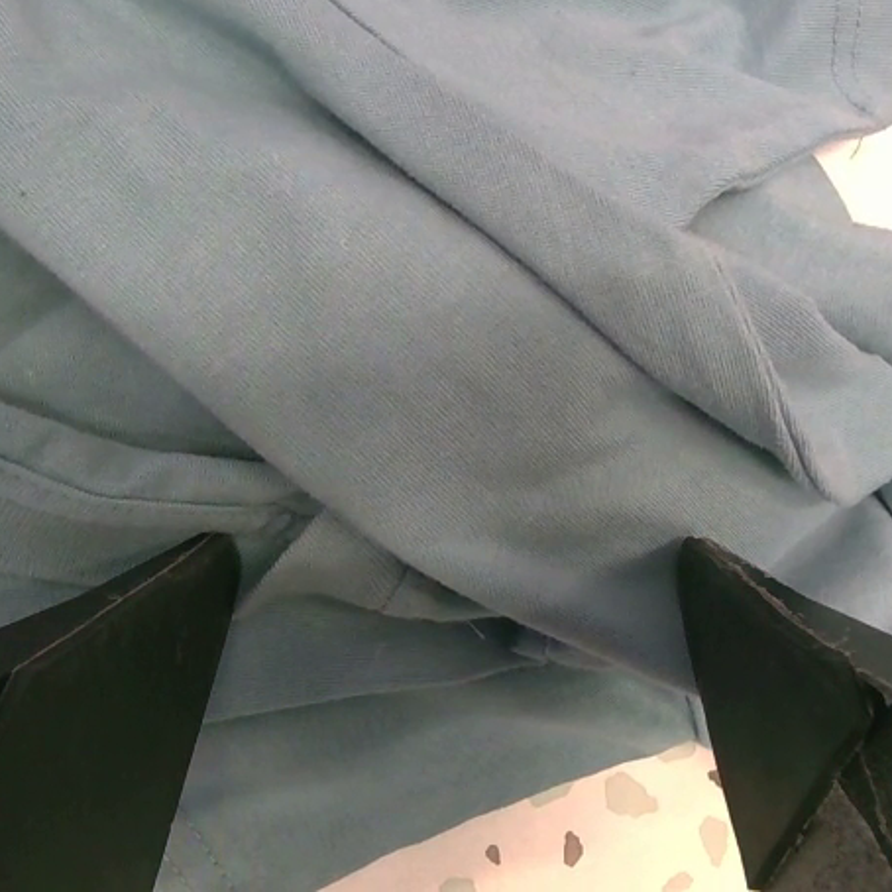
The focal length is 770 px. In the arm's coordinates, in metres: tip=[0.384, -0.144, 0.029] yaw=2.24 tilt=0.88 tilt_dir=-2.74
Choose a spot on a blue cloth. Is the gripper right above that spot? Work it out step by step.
Blue cloth: at (446, 283)
Going straight down, the gripper lands at: (455, 553)
Gap right in the image ≈ -0.005 m
Gap up in the image ≈ 0.050 m
Image right, in the arm's axes = (cos(yaw), sin(yaw)) = (cos(2.24), sin(2.24)) = (-0.620, 0.784)
Image up, in the arm's axes = (-sin(yaw), cos(yaw)) = (-0.784, -0.620)
Move = gap right · image right + gap up · image up = -0.005 · (-0.620, 0.784) + 0.050 · (-0.784, -0.620) = (-0.036, -0.035) m
Target = tip + move = (0.384, -0.144) + (-0.036, -0.035) = (0.348, -0.179) m
Length of the move = √((-0.036)² + (-0.035)²) = 0.050 m
Lined up (within 0.02 m)? 0.050 ≥ 0.02, so no
